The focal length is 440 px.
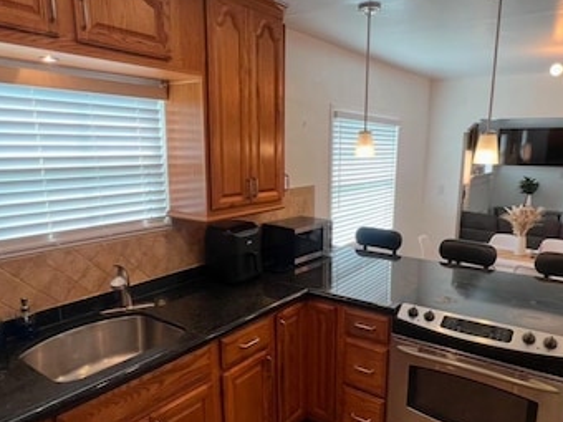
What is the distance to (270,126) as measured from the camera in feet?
8.36

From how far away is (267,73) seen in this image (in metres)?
2.49

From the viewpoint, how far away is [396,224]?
4.78 meters

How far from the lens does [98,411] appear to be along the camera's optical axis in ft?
4.81

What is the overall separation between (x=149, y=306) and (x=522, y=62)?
12.5ft

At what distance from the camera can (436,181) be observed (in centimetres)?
515

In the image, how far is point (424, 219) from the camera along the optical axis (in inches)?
207

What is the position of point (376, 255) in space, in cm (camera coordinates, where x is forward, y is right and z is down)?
(307, 70, 33)

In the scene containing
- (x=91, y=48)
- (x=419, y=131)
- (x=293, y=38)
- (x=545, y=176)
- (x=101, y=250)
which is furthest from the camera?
(x=545, y=176)

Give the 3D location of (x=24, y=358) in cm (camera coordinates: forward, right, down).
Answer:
(171, -97, 57)

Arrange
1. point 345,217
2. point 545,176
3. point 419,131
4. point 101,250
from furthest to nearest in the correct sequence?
1. point 545,176
2. point 419,131
3. point 345,217
4. point 101,250

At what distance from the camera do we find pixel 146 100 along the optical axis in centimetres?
230

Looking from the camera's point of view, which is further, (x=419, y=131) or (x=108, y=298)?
(x=419, y=131)

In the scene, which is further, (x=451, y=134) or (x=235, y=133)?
(x=451, y=134)

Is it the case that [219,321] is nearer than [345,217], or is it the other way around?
[219,321]

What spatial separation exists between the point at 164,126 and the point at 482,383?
1993 millimetres

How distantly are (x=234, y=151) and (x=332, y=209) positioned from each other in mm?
1571

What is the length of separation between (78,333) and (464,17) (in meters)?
2.76

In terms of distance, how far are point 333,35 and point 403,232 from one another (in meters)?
2.50

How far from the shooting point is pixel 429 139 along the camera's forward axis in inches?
203

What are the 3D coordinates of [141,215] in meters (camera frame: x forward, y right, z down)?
(2.35, -0.72, 0.04)

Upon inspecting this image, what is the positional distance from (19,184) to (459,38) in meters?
2.95

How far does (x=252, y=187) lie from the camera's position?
246cm
